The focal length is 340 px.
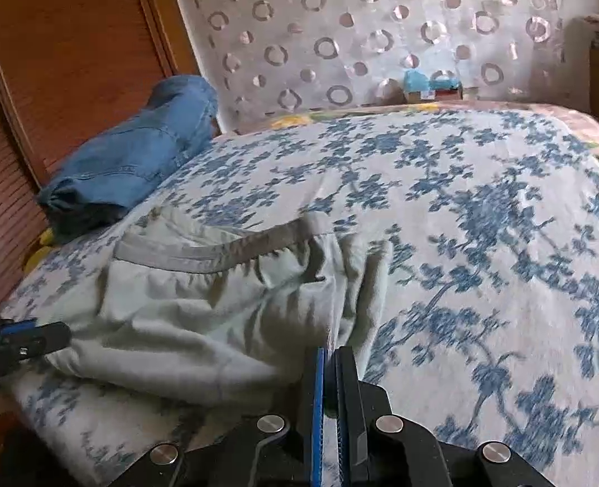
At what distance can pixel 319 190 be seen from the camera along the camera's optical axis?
36.3cm

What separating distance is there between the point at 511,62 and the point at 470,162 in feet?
6.413

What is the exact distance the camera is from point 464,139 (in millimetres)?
389

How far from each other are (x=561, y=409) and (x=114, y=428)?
0.885 feet

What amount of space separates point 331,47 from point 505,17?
105.9 centimetres

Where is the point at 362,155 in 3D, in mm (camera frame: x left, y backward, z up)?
(-72, -411, 104)

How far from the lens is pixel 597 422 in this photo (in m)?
0.116

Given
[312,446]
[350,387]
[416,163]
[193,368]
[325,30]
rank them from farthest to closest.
[325,30]
[416,163]
[193,368]
[350,387]
[312,446]

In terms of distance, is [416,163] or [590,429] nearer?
[590,429]

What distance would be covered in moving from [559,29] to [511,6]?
31.1 cm

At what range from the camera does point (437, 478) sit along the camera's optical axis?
0.054 meters

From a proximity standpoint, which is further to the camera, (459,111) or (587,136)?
(587,136)

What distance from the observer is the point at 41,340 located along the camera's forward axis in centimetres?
18.5

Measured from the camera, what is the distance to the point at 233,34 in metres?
2.070

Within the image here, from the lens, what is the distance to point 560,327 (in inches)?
6.48

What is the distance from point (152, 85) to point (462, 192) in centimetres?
129.1

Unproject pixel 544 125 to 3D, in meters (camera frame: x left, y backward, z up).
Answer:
(-0.319, -0.383, 0.168)

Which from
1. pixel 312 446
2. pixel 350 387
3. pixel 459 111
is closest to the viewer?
pixel 312 446

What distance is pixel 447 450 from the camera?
6.6 cm

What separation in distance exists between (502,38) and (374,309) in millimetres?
2175

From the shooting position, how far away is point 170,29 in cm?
192.7

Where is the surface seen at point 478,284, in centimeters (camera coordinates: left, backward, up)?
(-11.4, -20.9, -2.4)

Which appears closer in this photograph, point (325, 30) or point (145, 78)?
point (145, 78)
